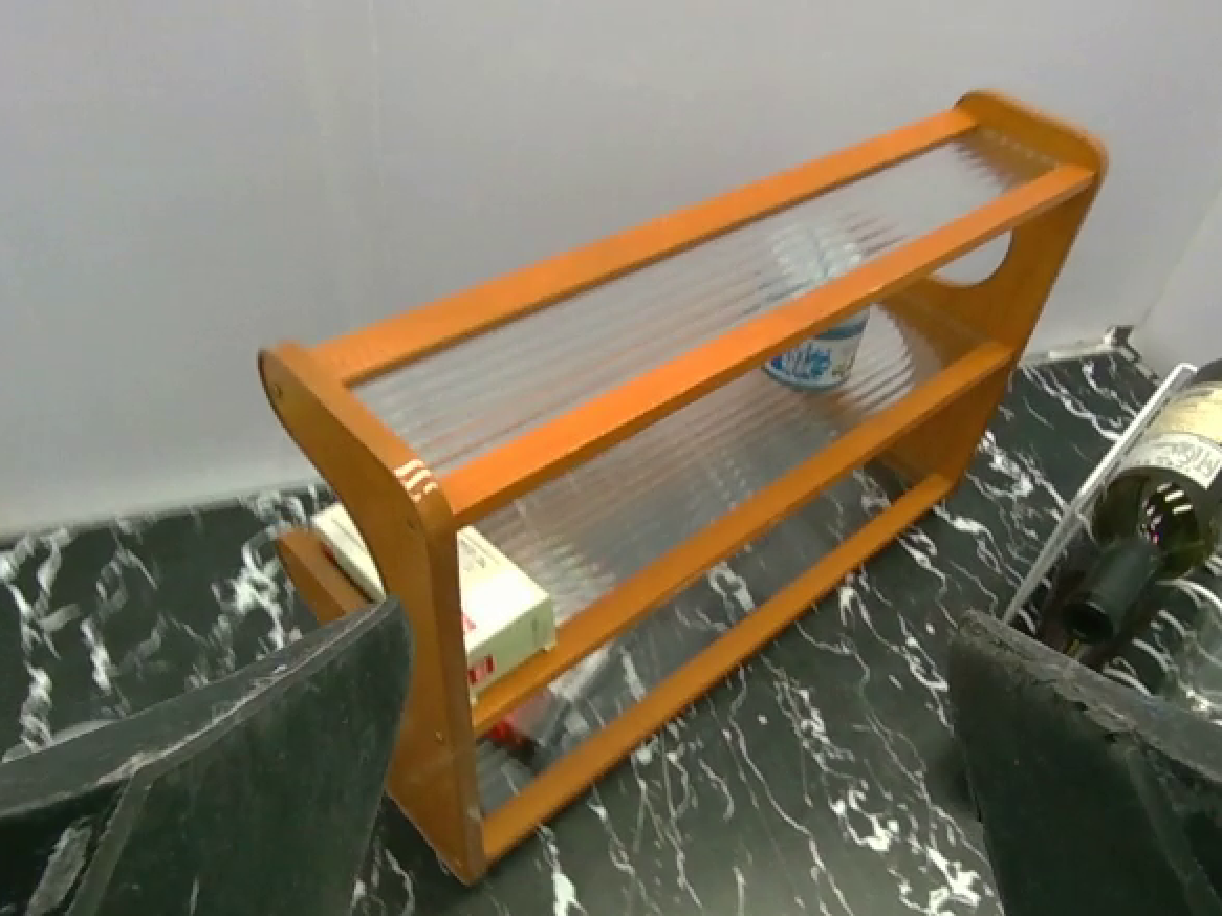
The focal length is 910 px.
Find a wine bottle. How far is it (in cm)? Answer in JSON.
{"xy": [1187, 472], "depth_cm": 53.6}
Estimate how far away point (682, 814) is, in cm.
54.0
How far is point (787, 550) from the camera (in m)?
0.70
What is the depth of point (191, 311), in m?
0.59
